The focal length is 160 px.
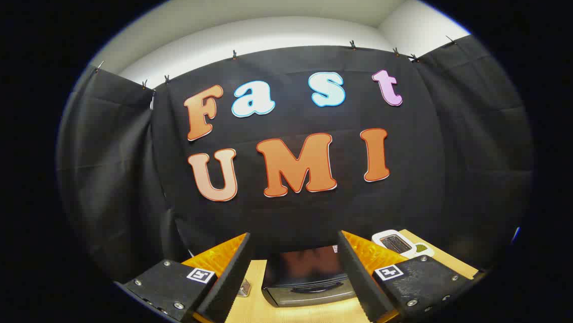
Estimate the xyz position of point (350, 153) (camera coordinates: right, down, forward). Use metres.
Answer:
(0.314, -0.046, 0.769)

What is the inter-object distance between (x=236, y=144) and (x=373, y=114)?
2.446 feet

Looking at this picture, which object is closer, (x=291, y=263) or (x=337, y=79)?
(x=291, y=263)

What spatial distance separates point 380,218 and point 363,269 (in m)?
0.871

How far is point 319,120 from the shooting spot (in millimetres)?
780

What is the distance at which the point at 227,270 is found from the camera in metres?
0.076

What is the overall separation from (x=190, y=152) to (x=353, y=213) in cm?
94.8

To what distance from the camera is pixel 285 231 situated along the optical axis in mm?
767

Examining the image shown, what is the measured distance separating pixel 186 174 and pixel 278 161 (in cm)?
53.9

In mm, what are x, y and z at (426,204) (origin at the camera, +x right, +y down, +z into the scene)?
(889, 301, 731)

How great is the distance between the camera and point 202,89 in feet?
2.680

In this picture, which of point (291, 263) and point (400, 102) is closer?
point (291, 263)

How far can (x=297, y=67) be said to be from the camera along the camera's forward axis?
2.607 feet

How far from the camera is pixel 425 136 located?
749mm

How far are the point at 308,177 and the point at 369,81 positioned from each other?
0.746m

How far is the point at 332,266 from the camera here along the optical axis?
382 mm

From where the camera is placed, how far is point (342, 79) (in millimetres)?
784

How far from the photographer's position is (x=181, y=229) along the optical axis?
78.2 centimetres

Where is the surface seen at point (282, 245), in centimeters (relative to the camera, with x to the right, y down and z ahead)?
(-2.2, 50.2, 76.7)

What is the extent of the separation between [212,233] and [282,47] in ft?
4.473
